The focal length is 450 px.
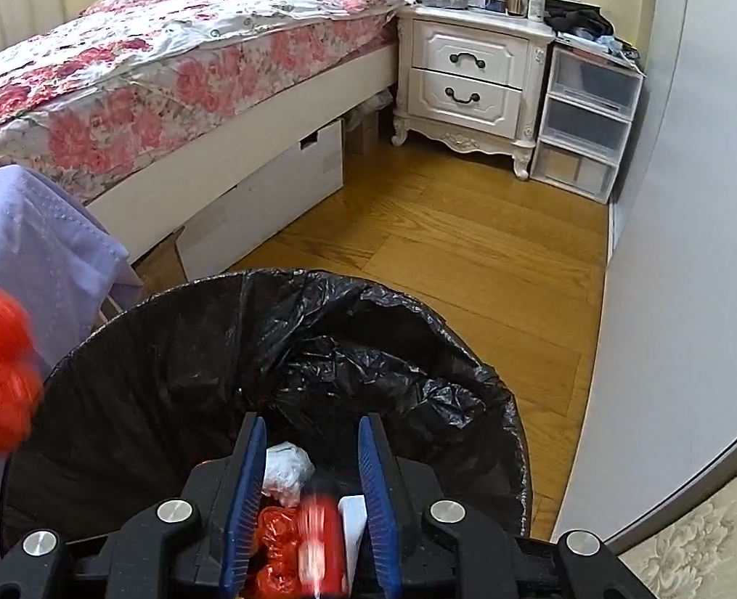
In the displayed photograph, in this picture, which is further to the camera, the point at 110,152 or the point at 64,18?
the point at 64,18

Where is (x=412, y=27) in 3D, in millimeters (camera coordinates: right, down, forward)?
(181, -945, 1356)

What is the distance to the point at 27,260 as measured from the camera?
0.758 feet

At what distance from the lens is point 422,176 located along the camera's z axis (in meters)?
1.530

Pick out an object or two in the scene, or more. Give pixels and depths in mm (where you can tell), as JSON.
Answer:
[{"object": "red bottle", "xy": [323, 549]}, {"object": "bin", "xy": [167, 372], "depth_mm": 274}]

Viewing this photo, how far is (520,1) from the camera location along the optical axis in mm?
1339

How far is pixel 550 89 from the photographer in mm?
1335

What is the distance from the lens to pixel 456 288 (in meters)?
1.123

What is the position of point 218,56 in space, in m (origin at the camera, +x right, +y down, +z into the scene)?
(-0.287, -0.498, 0.775)

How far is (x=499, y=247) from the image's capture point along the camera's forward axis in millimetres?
1252

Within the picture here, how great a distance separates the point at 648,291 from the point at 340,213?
907 millimetres

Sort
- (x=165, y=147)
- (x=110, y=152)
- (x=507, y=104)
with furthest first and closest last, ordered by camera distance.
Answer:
(x=507, y=104) → (x=165, y=147) → (x=110, y=152)

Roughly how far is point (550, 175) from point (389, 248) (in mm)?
769

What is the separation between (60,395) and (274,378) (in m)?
0.135

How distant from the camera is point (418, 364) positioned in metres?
0.264

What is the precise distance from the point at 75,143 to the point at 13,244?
476mm

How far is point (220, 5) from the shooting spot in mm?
976

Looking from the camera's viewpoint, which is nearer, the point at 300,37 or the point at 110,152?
the point at 110,152
